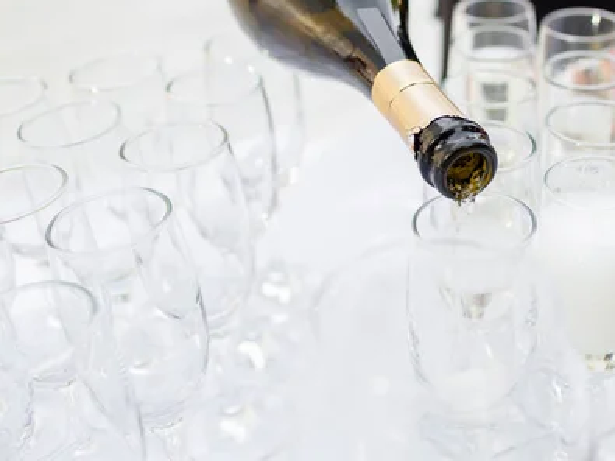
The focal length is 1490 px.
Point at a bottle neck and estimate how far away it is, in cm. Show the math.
Position in the image: (410, 98)
Edge pixels: (380, 72), (463, 117)
Size in pixels = √((463 − 380)² + (117 − 72)²) = 94 px
Actual size ≈ 3.8 cm
Distance from the camera = focal length × actual size / size in pixels = 1490 × 3.8 / 94 = 60.2 cm
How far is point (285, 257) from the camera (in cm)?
79.2
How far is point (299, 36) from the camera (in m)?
0.745
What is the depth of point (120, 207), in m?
0.644
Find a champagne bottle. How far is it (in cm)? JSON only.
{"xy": [346, 21], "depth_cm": 71.7}
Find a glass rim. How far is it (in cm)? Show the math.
Position in the image: (103, 197)
Edge pixels: (45, 235), (172, 207)
Size in pixels = √((172 − 45)² + (235 − 207)²) = 130 px
Actual size ≈ 5.3 cm
Distance from the camera = focal length × actual size / size in pixels = 1490 × 5.3 / 130 = 60.7 cm
